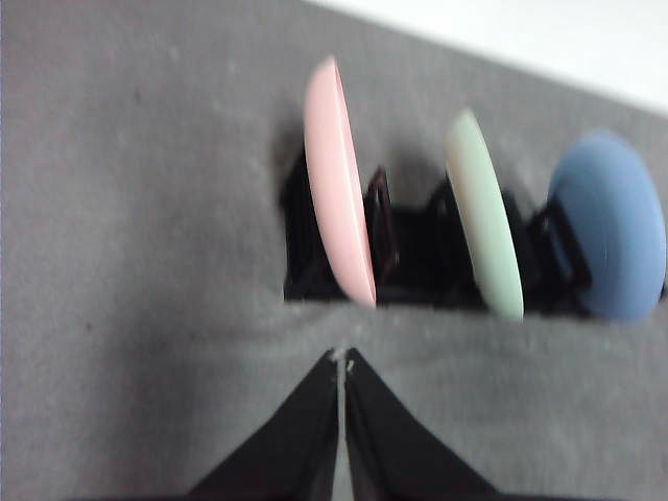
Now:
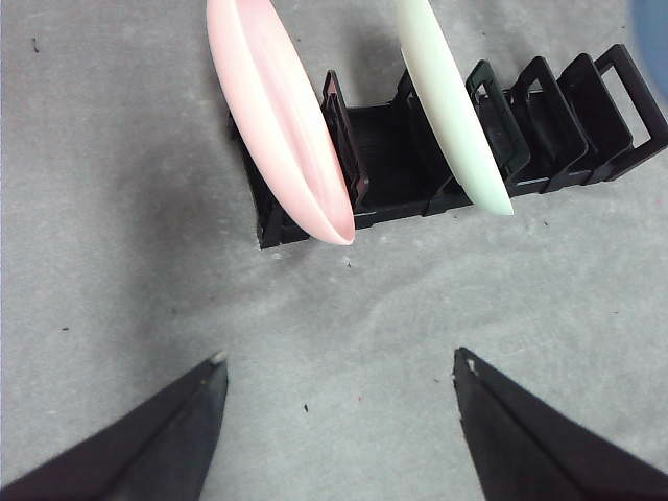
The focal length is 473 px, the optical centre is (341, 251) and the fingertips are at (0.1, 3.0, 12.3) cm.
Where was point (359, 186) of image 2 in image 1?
[387, 265]
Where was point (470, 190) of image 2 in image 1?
[487, 289]
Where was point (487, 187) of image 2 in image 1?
[507, 288]
